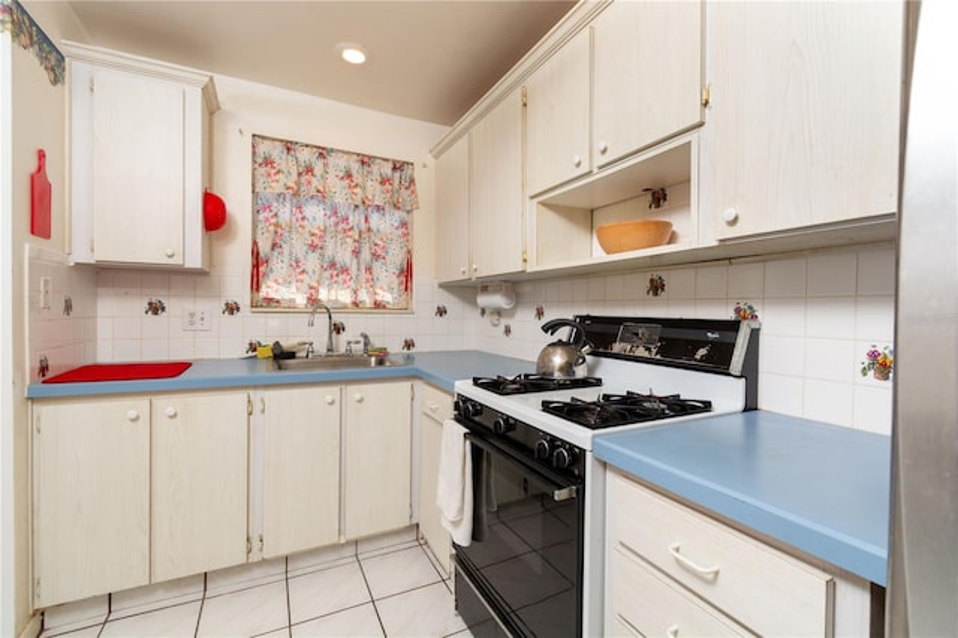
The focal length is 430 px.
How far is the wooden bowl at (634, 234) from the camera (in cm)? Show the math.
Endpoints: (597, 240), (672, 228)
Real size ≈ 25.5 cm
Size in the image = √((672 − 597)² + (240 − 228)²) = 76 px
Depth = focal length × real size / size in the image = 430 × 25.5 / 76 = 144.3 cm
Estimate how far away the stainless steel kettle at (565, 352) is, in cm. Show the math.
Endpoints: (562, 318), (562, 378)
Real size ≈ 24.8 cm
Size in the image = 378 − 318 = 60 px
Depth = focal length × real size / size in the image = 430 × 24.8 / 60 = 177.7 cm
